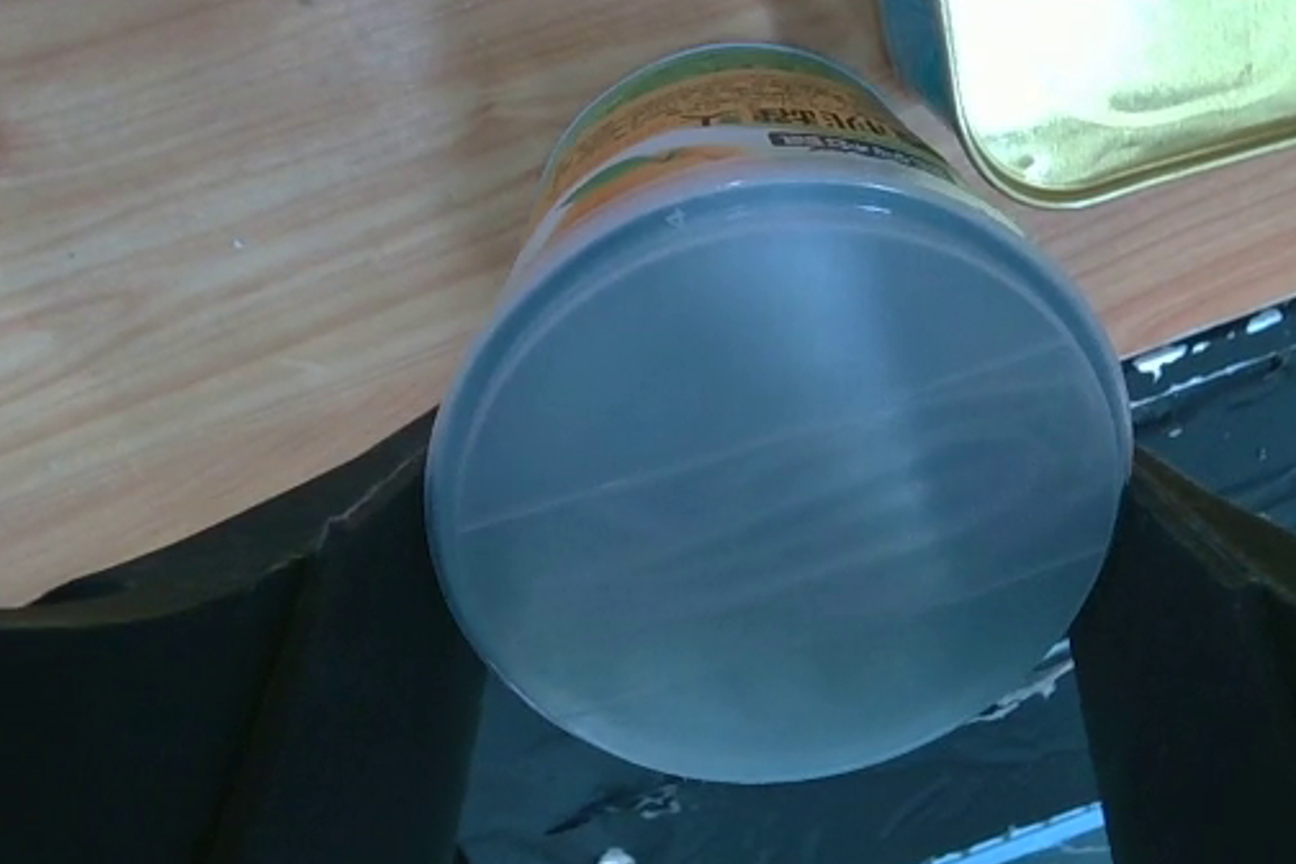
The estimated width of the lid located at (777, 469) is 2.8 inches.
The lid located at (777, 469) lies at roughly 3.9 inches from the camera.
